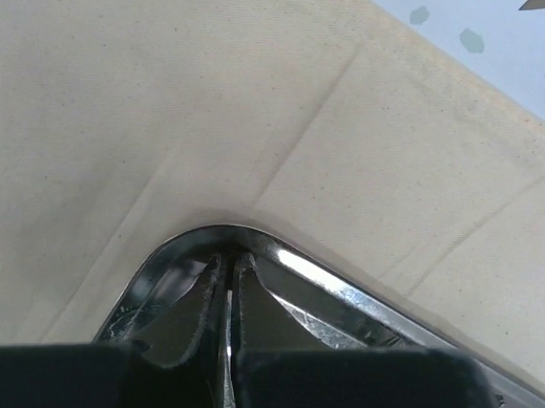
So is the sheet at <125, 94> further from the camera than 0.29 m, would you say? Answer yes or no.
no
Compare the depth of the spot at <69, 26> and the spot at <192, 222>; which is closer to the camera? Reply in plain English.
Pretty sure it's the spot at <69, 26>.
Which of these is closer to the viewer: the spot at <266, 199> or the spot at <409, 367>? Reply in plain English.
That would be the spot at <409, 367>.
need distance the spot at <273, 42> to the spot at <380, 28>
(in metres) Reply in plain English.
It comes to 0.038 m.
In three-dimensional space, how far apart are the sheet at <125, 94> and the spot at <409, 367>? (in metres) Reply in plain English.
It comes to 0.121 m.
Please verify whether the lens is less than 0.2 m from the spot at <380, 28>. Answer yes or no.
yes
What's the camera depth reading for the spot at <47, 101>? (in metres) Reply in plain English.
Somewhere near 0.124 m.
